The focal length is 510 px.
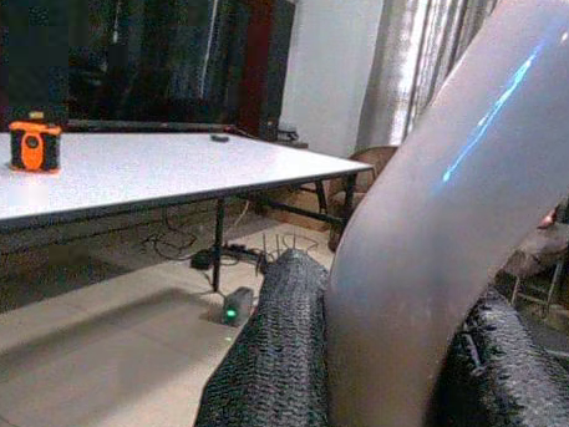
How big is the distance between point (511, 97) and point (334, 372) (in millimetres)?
46

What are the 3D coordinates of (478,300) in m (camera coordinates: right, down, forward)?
(0.029, 0.013, 0.073)

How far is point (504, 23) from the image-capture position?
0.238 feet

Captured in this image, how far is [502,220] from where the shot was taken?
65mm

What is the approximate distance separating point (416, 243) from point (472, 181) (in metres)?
0.011

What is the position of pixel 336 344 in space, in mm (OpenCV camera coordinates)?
(8, 19, 74)

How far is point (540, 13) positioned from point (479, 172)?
0.076 ft

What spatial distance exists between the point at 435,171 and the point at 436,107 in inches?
0.54

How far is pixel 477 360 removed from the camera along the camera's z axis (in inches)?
2.55

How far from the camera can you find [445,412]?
6.9 centimetres

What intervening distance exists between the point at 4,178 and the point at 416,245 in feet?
3.004

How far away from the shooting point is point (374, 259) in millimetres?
71

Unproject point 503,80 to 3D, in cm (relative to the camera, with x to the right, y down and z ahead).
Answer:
(3.0, -1.8, 6.7)

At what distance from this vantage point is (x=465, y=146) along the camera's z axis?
67 mm

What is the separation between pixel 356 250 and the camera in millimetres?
74

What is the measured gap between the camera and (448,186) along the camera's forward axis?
2.60 inches

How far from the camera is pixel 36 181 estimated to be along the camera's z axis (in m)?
0.858
